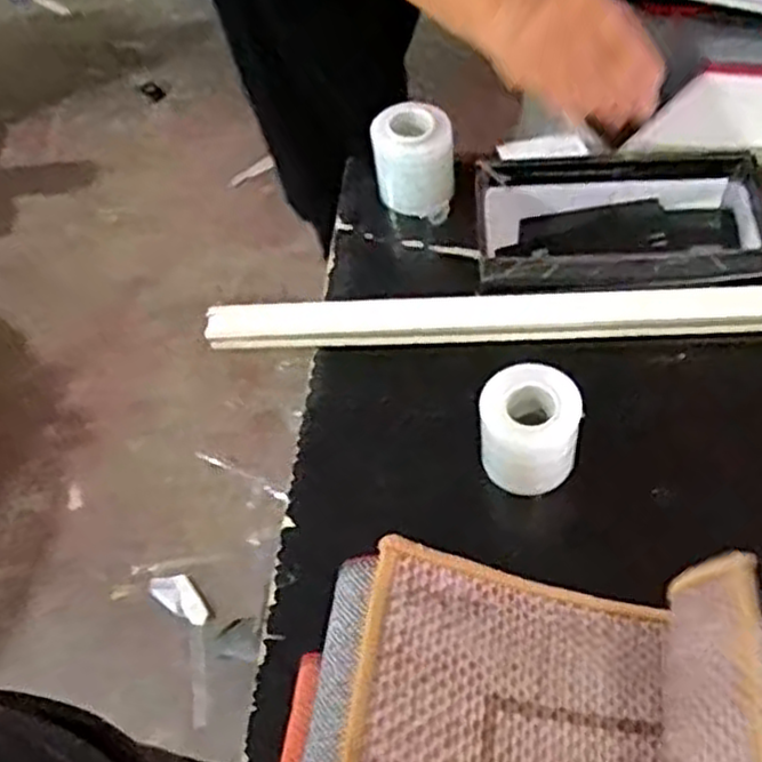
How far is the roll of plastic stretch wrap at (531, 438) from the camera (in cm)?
56.1
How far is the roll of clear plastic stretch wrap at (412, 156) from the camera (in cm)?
69.6
